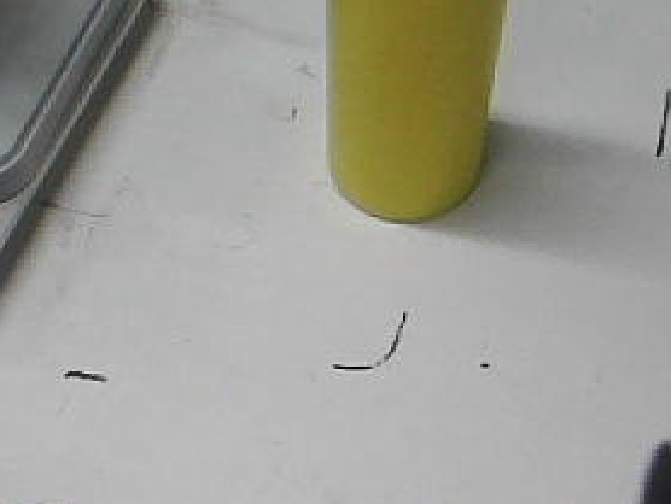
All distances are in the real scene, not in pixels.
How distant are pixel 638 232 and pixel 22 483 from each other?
0.253m

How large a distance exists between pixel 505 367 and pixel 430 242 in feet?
0.203

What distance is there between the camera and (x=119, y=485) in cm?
41.3

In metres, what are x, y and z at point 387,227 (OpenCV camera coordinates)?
(0.021, -0.010, 0.476)

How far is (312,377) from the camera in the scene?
0.437 m

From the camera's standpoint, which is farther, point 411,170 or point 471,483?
point 411,170

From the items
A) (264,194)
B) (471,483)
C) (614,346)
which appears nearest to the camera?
(471,483)

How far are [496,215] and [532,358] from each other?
0.066 m

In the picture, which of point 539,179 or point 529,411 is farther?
point 539,179

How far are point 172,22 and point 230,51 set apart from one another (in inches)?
1.26

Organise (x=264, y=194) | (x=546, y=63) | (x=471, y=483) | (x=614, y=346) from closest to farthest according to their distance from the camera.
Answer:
(x=471, y=483)
(x=614, y=346)
(x=264, y=194)
(x=546, y=63)

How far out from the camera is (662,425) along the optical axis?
42.7cm

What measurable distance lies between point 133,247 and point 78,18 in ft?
0.327

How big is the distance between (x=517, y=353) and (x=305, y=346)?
0.079 m

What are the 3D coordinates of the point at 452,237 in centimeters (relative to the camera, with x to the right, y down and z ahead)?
(4.7, -0.6, 47.3)

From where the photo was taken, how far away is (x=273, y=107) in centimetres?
51.1

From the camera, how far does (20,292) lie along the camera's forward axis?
457mm

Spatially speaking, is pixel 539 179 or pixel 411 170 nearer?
pixel 411 170

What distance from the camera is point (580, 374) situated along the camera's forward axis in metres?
0.438

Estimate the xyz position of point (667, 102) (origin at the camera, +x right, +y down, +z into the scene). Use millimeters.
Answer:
(143, -65, 515)

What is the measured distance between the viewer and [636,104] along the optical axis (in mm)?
512

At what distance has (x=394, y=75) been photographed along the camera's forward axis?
1.339ft

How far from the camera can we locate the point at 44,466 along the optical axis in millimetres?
417
